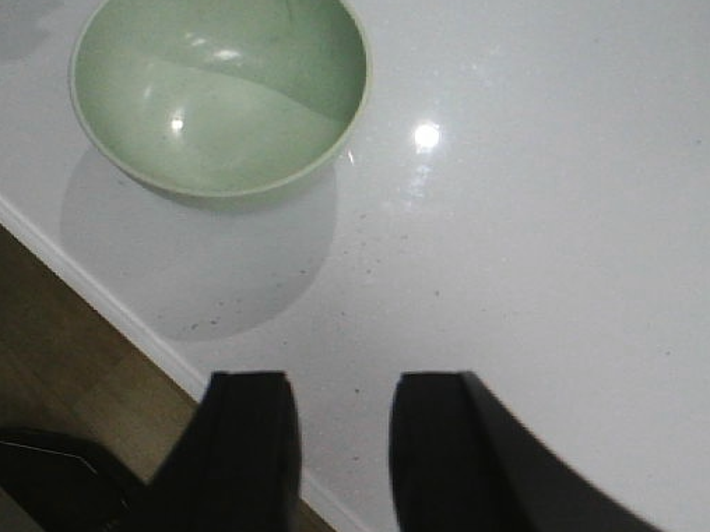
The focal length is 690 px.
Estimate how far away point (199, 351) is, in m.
0.319
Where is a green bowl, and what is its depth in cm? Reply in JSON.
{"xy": [218, 67], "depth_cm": 36.8}
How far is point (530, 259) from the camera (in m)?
0.344
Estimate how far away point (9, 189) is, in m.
0.347
